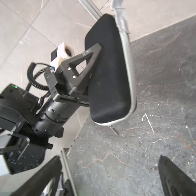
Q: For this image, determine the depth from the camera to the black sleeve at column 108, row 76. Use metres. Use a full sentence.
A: Relative to the camera, the black sleeve at column 108, row 76 sits at a depth of 0.156 metres.
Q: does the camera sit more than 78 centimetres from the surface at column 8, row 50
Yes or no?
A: No
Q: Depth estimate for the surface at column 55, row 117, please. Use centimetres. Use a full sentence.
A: From the viewpoint of this photo, the surface at column 55, row 117 is 22.0 centimetres away.
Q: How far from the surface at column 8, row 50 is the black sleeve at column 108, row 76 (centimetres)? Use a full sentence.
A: From the black sleeve at column 108, row 76 to the surface at column 8, row 50 it is 56.3 centimetres.
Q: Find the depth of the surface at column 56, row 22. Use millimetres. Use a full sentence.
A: The surface at column 56, row 22 has a depth from the camera of 585 millimetres.
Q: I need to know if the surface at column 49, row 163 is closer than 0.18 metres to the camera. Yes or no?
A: Yes
